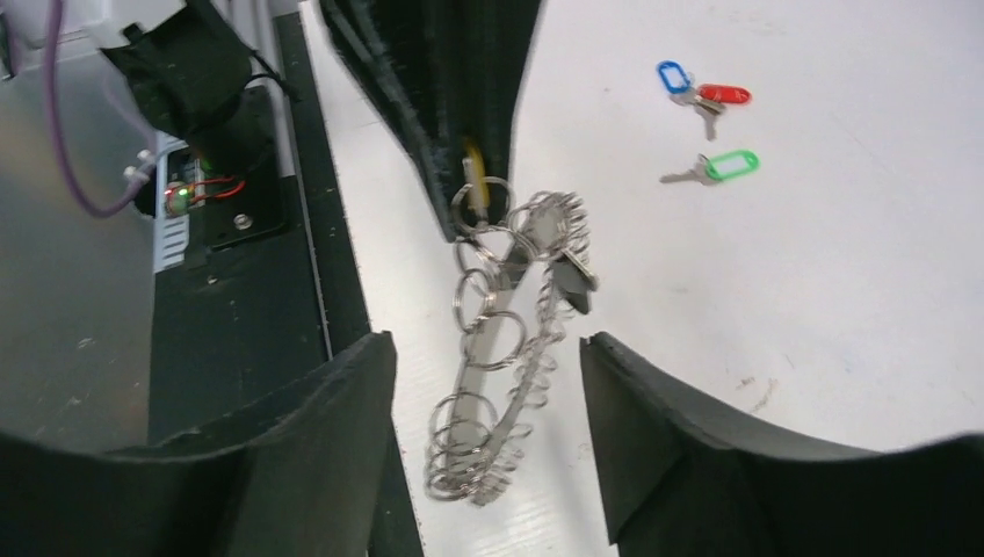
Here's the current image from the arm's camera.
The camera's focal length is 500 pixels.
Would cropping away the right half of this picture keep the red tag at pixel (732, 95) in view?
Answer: no
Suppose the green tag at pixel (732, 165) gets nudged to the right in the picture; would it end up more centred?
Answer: no
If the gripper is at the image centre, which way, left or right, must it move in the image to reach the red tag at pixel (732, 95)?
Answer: right
